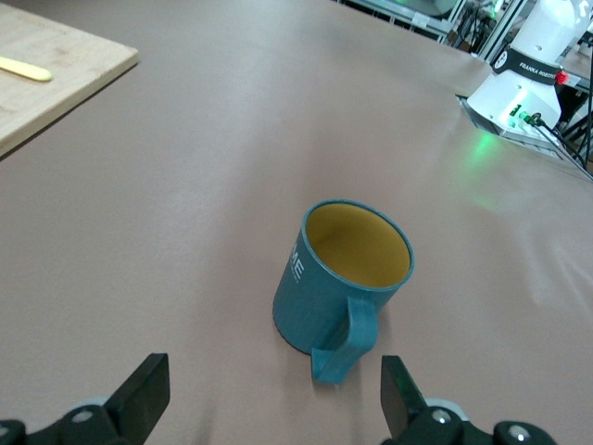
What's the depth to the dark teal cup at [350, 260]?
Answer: 28.6 cm
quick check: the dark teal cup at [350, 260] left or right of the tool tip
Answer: right
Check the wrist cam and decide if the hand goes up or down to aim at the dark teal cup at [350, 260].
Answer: up
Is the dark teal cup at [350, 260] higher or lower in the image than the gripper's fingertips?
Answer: higher
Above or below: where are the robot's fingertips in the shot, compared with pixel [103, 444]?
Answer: above
